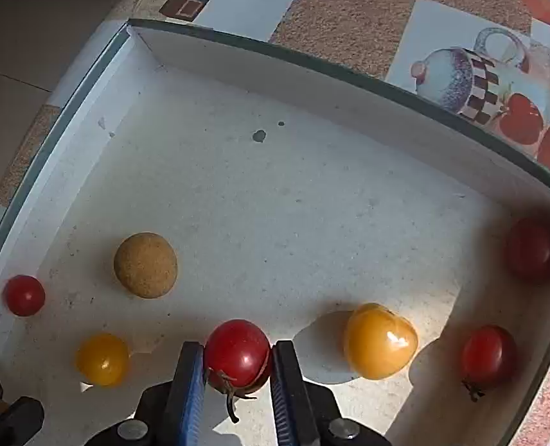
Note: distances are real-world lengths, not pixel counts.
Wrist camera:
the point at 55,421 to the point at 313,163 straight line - 17 cm
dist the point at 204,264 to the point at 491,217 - 12 cm
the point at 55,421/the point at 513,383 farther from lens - the point at 55,421
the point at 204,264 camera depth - 16 cm
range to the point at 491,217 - 14 cm
